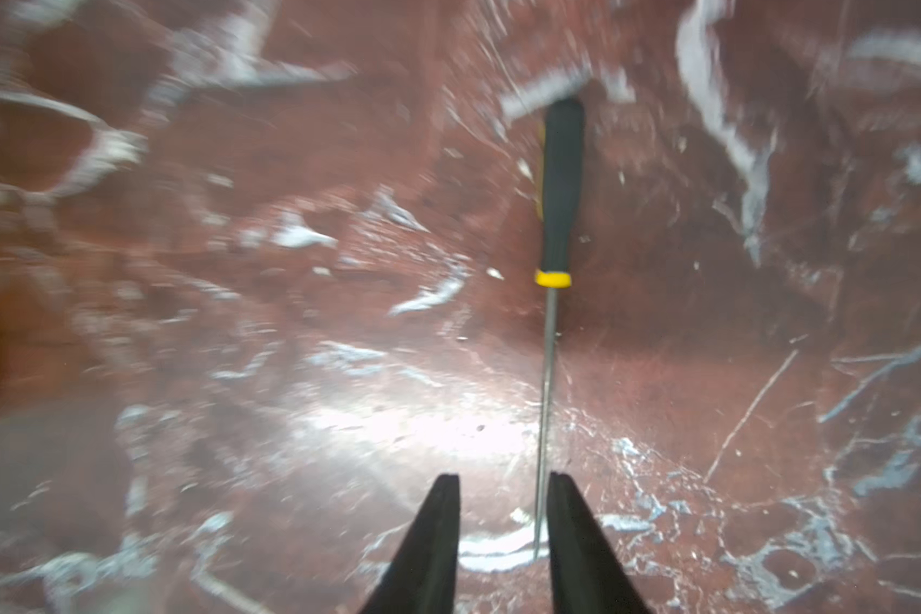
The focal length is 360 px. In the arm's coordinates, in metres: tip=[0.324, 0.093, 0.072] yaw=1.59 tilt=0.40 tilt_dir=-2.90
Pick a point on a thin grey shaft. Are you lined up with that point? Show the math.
Thin grey shaft: pixel (552, 291)
Going straight down, the gripper lands at: (517, 401)
Error right in the picture ≈ 0.014 m
Error up in the picture ≈ 0.045 m
Picture right, in the arm's axes = (cos(yaw), sin(yaw)) = (cos(1.59), sin(1.59)) = (-0.019, 1.000)
Picture up, in the arm's axes = (-sin(yaw), cos(yaw)) = (-1.000, -0.019)
Move = error right × picture right + error up × picture up = 0.014 × (-0.019, 1.000) + 0.045 × (-1.000, -0.019) = (-0.045, 0.013) m
New position = tip + move = (0.324, 0.093) + (-0.045, 0.013) = (0.279, 0.106) m
Distance to move = √((-0.045)² + 0.013²) = 0.047 m
Lined up (within 0.02 m)? 0.047 ≥ 0.02, so no
